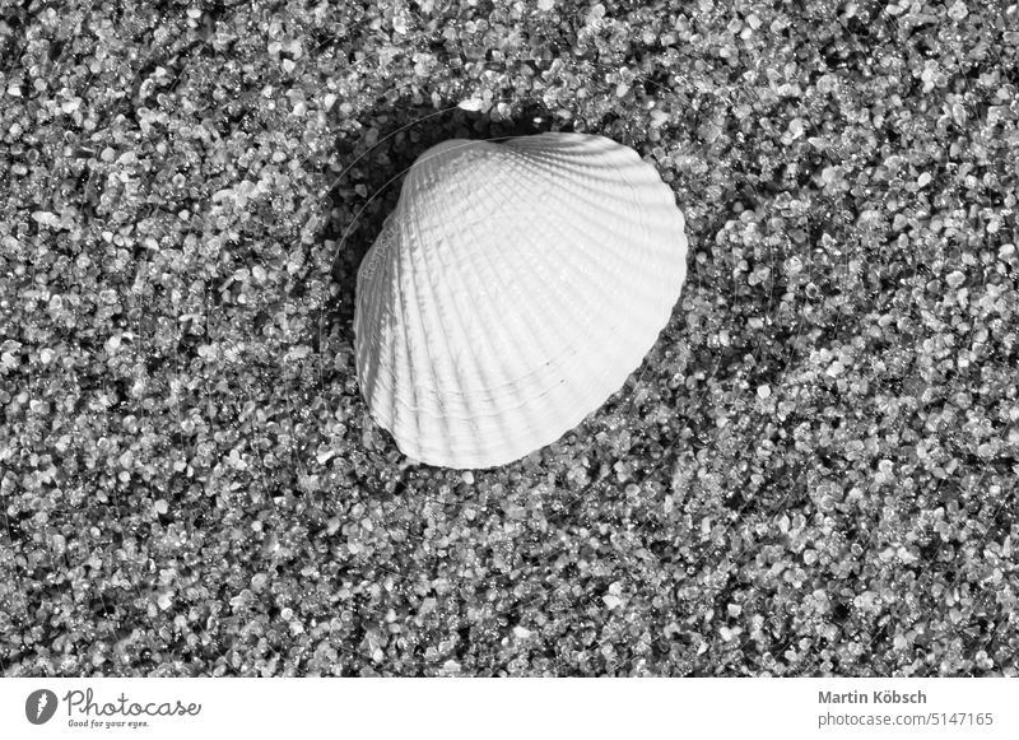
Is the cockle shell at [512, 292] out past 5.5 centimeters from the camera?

Yes

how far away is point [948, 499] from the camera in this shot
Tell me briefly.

It's 14.0 centimeters away.

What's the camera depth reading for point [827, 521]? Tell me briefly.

Its depth is about 13.9 centimeters.

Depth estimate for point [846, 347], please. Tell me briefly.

Around 14.0 centimeters.

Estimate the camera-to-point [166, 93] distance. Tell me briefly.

Looks like 14.3 centimeters.

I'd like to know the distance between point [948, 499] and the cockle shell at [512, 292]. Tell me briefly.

Straight line: 4.1 centimeters.

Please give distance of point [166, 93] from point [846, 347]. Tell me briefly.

Best guess: 6.1 centimeters.

